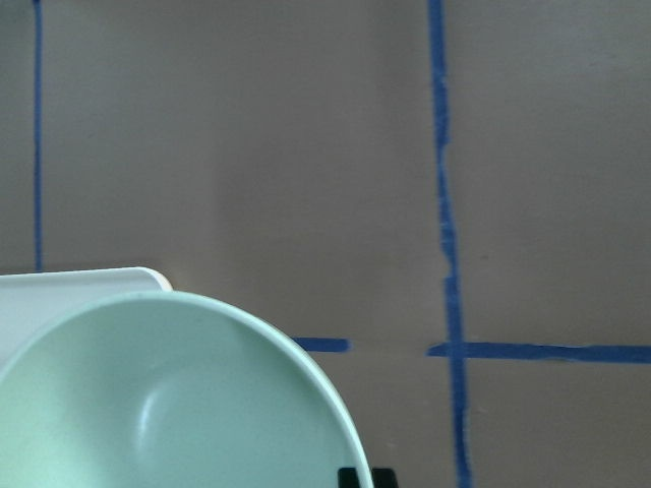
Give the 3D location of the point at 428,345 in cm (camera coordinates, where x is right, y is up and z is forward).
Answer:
(6.6, -6.7, 30.6)

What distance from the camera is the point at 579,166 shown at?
27.6cm

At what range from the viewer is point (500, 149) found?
294 mm

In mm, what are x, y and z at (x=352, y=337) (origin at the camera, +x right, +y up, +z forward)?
(18, -66, 328)

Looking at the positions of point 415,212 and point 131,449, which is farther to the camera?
point 415,212

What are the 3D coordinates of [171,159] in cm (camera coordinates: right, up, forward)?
(-13.3, 7.1, 40.2)

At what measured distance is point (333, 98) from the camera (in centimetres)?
34.3

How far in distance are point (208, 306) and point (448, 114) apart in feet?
0.681

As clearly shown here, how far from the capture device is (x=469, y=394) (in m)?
0.295

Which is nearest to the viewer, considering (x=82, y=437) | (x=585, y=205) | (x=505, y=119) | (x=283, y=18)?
(x=82, y=437)

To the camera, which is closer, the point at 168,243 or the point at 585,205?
the point at 585,205

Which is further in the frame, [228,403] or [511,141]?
[511,141]

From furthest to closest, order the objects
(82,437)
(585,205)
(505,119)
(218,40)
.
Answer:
(218,40) → (505,119) → (585,205) → (82,437)

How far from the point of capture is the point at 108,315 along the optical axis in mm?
182

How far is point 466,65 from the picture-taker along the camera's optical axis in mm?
305

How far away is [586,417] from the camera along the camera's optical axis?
0.268 m

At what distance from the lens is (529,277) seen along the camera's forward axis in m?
0.284

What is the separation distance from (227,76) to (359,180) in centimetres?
14.8

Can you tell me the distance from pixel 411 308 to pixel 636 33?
208mm

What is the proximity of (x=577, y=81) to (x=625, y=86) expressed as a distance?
0.025 metres

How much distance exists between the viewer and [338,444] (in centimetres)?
18.8

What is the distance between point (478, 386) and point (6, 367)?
24.8 cm

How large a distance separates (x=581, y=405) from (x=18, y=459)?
278mm
